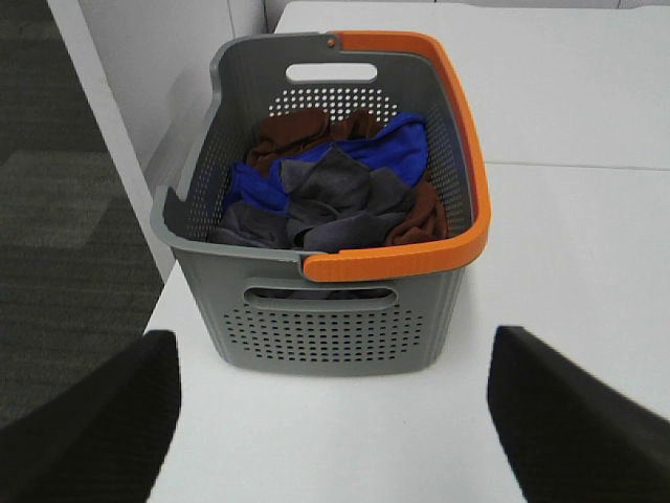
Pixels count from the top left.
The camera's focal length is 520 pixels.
The charcoal-grey towel at [335, 199] lies at roughly 52.5 cm from the camera.
Measured from the camera, the grey basket at [232, 292] is 40.9 cm away.
Comparing how far pixel [26, 126] and pixel [166, 258] are from the camera, the nearer is pixel [166, 258].
Measured from the camera, pixel [441, 288] is 40.5 cm away.
A string stretched from the charcoal-grey towel at [335, 199] to pixel [427, 213] would measure 10.1 cm.
The distance from the camera to pixel [377, 23] is 111.3 cm.
